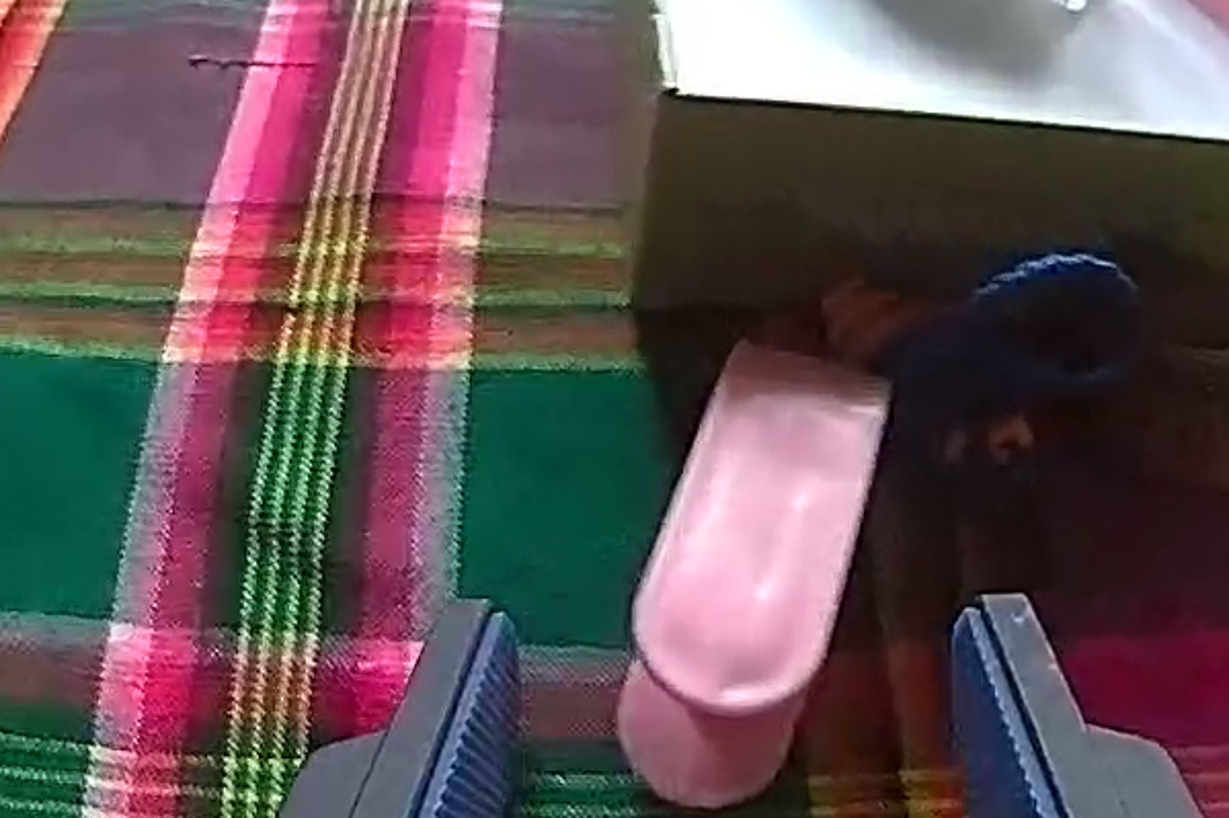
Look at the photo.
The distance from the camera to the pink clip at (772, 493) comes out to 12 centimetres.
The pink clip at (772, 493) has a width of 2 centimetres.
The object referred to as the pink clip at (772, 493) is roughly 5 centimetres long.
